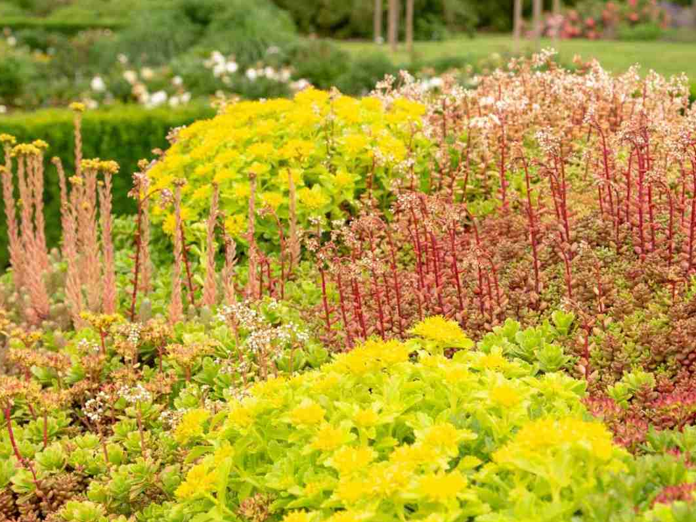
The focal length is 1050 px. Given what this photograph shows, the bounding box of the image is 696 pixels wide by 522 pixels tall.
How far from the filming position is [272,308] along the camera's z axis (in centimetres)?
363

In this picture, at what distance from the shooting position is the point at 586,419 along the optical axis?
7.37ft

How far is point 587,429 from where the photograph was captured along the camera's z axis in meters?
1.86

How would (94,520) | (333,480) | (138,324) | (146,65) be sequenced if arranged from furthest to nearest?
(146,65), (138,324), (94,520), (333,480)

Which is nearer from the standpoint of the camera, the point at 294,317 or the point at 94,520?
the point at 94,520

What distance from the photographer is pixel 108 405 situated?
330 cm

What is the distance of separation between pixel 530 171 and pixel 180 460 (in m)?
2.35

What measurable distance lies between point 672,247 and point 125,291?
223 cm

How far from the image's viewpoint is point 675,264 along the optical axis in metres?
3.34

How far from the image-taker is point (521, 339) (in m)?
2.94

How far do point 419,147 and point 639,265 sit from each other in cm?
166

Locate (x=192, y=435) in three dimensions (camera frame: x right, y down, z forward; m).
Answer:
(-0.38, 0.43, 2.56)

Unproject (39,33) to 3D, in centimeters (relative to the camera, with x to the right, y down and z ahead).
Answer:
(-603, -444, 2060)

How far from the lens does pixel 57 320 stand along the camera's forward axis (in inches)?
170

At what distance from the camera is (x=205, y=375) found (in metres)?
3.30

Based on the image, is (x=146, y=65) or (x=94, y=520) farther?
(x=146, y=65)

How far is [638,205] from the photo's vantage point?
3557mm

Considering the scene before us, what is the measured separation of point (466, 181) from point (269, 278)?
3.30 ft

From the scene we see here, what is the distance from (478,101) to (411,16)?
16684 millimetres

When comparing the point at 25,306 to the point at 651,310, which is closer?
the point at 651,310

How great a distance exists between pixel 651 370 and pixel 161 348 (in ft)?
5.21

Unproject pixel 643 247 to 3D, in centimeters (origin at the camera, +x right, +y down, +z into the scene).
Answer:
(98, -4, 348)

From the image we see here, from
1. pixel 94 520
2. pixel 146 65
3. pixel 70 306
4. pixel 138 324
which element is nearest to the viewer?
pixel 94 520
